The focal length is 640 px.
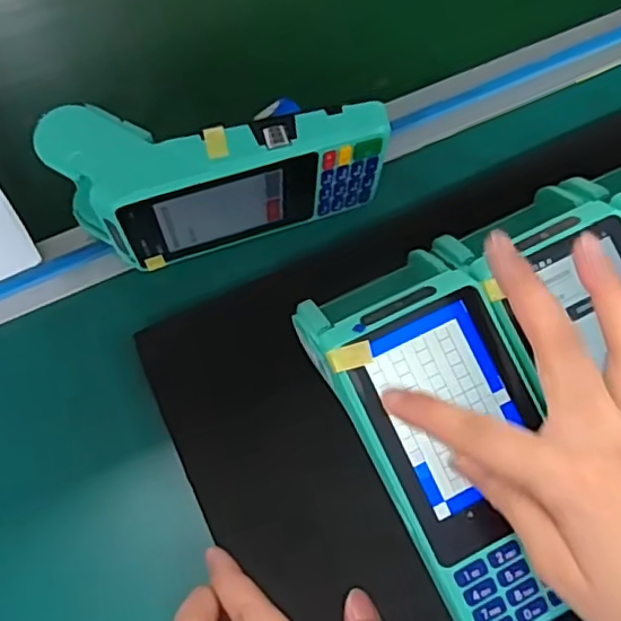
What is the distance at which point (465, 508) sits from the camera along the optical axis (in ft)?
0.883

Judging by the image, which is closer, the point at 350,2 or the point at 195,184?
the point at 195,184

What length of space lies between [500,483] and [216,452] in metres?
0.134

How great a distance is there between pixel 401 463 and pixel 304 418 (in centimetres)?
5.8

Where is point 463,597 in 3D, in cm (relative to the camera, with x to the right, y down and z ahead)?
(6.3, 11.8, 26.3)

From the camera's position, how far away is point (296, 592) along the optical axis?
28.9 cm

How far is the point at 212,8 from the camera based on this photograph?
0.859 meters

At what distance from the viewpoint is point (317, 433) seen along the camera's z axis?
30.6 centimetres

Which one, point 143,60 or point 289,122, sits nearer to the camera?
point 289,122

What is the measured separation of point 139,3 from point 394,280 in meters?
0.693

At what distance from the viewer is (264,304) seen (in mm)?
319

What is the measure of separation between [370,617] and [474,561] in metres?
0.050

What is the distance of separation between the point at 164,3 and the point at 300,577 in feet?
2.543

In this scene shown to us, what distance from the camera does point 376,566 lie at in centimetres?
29.2

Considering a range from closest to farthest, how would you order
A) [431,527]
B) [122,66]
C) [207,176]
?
[431,527] < [207,176] < [122,66]

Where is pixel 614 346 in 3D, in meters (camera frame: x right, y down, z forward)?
(0.114, 0.013, 0.240)

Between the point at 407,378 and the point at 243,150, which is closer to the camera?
the point at 407,378

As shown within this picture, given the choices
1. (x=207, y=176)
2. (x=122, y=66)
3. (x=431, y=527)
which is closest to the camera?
(x=431, y=527)

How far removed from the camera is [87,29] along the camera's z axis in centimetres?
81.3

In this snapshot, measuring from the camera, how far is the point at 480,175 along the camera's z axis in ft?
1.332

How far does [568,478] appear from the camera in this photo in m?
0.220

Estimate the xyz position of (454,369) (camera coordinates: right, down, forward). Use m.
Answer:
(0.062, 0.026, 0.278)

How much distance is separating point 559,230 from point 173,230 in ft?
0.623
